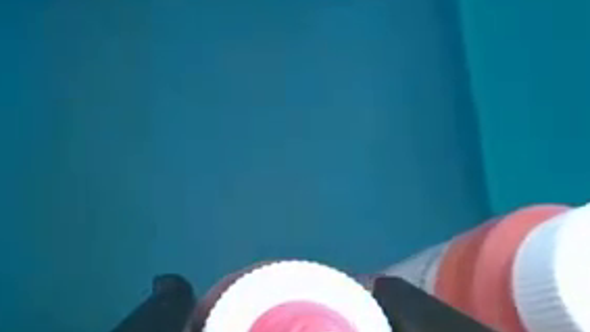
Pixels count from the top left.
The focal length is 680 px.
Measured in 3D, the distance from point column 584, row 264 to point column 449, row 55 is 0.135 metres.
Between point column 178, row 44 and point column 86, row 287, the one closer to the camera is point column 86, row 287.
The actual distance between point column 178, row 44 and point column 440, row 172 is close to 0.092 metres.
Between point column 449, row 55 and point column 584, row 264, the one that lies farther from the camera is point column 449, row 55.
